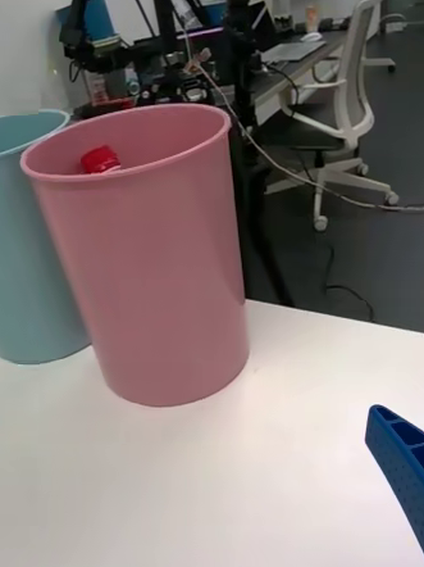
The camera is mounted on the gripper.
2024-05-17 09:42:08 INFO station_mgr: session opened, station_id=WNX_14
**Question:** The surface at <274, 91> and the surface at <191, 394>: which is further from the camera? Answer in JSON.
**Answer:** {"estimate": "surface at <274, 91>"}

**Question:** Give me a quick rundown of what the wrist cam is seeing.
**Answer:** A pink bin and a light teal bin stand on a white table, with a blue gripper finger poking in at the right edge. Behind them is an office area with a desk full of equipment, a white-framed swivel chair and cables running across a dark floor.

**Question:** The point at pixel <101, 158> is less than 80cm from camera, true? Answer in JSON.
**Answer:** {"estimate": true}

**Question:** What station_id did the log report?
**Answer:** WNX_14

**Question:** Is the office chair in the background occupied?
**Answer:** No, nobody is sitting in the chair.

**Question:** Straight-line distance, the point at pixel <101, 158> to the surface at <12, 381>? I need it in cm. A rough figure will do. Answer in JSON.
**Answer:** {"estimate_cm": 24}

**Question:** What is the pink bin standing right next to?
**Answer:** It's next to a light teal bin on the white table.

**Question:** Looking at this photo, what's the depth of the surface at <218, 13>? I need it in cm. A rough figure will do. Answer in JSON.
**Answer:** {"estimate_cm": 248}

